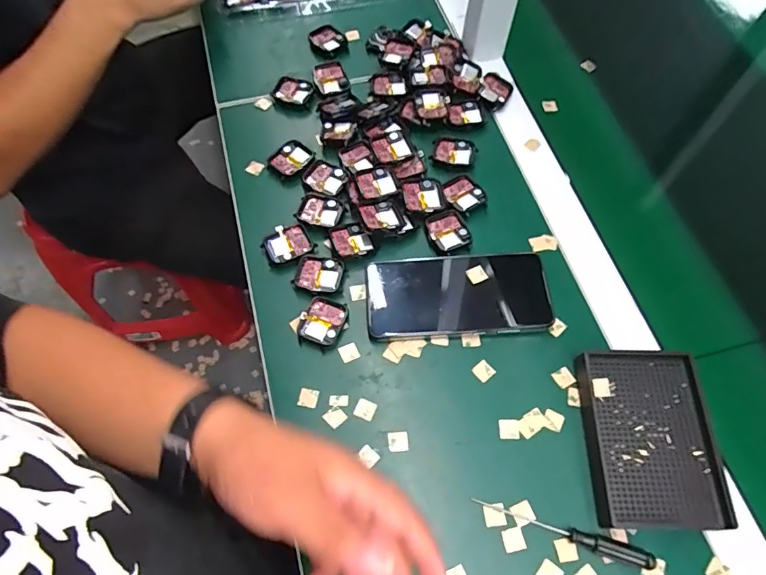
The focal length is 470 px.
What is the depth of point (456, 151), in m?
0.49
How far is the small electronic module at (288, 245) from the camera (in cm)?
44.8
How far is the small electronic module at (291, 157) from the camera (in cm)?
49.1
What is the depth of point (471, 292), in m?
0.42
